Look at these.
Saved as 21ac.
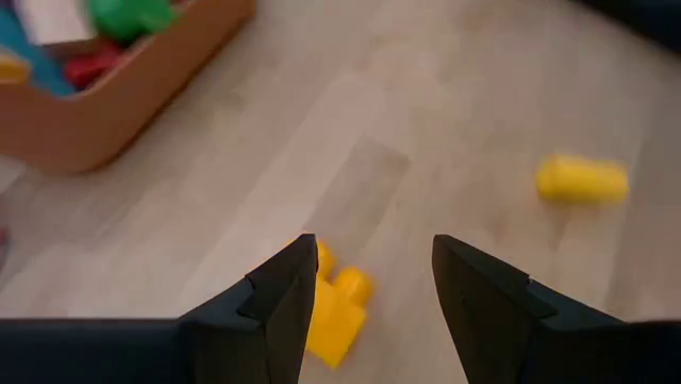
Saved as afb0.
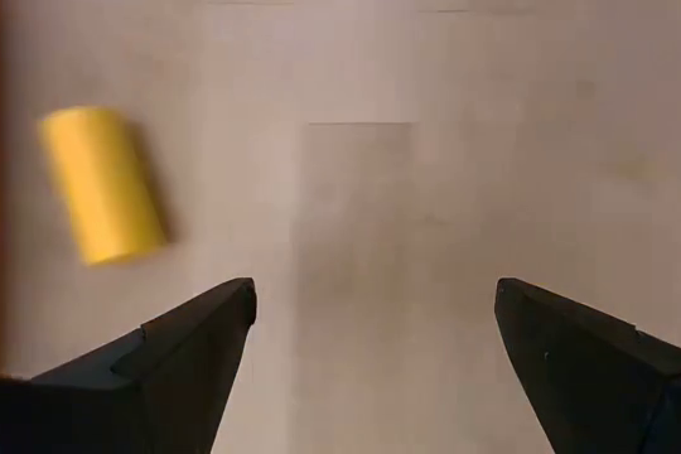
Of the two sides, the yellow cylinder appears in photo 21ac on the right.
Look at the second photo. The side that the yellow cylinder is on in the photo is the left.
